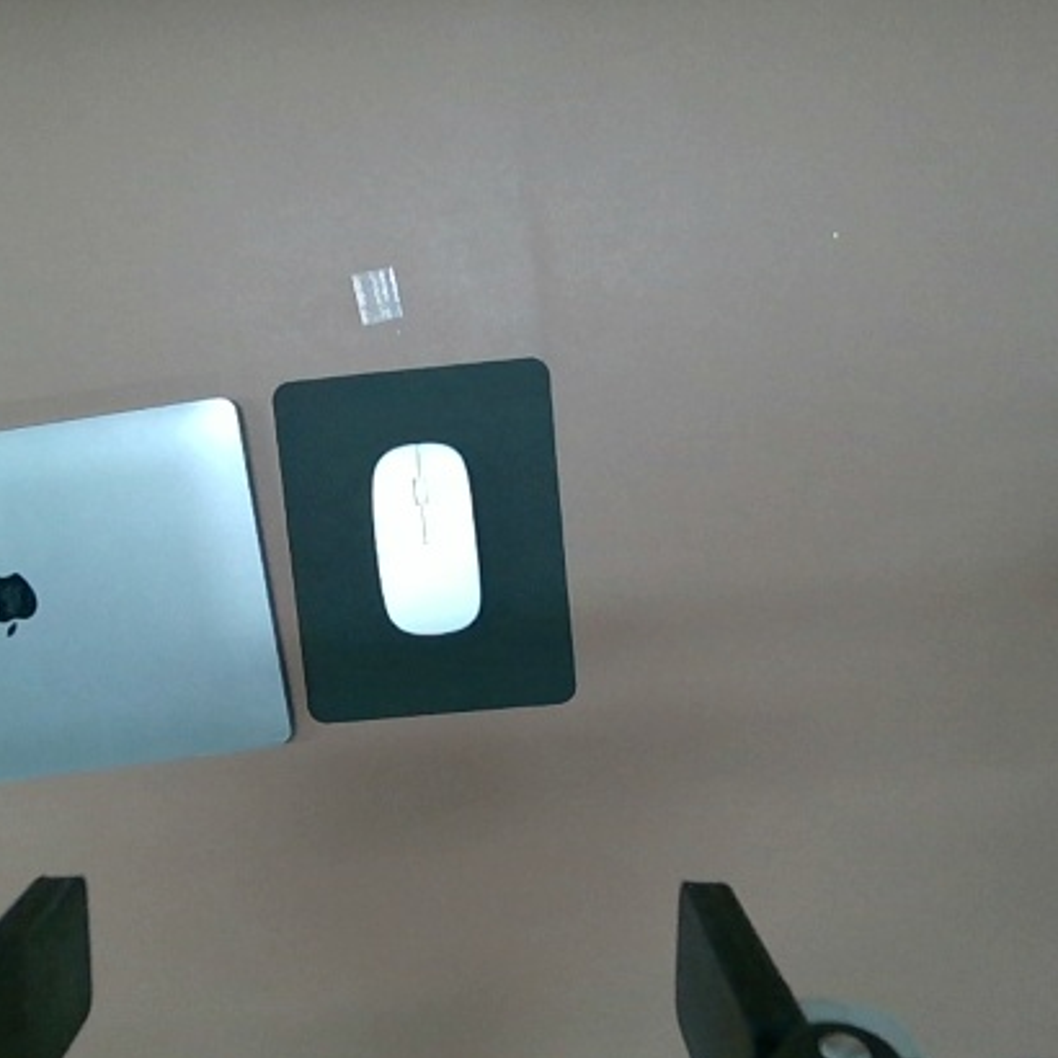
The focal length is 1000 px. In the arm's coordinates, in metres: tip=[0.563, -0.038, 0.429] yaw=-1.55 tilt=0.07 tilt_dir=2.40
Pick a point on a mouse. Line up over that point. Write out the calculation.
Mouse: at (427, 538)
Spot straight below the gripper: (466, 532)
Gap right in the picture ≈ -0.023 m
Gap up in the picture ≈ -0.003 m
Picture right, in the arm's axes = (cos(yaw), sin(yaw)) = (cos(-1.55), sin(-1.55)) = (0.021, -1.000)
Picture up, in the arm's axes = (-sin(yaw), cos(yaw)) = (1.000, 0.021)
Move = gap right * picture right + gap up * picture up = -0.023 * (0.021, -1.000) + (-0.003) * (1.000, 0.021) = (-0.003, 0.023) m
Target = tip + move = (0.563, -0.038) + (-0.003, 0.023) = (0.560, -0.015) m
Length of the move = sqrt((-0.003)^2 + 0.023^2) = 0.023 m
Lined up before the move (within 0.02 m)? 0.023 >= 0.02, so no
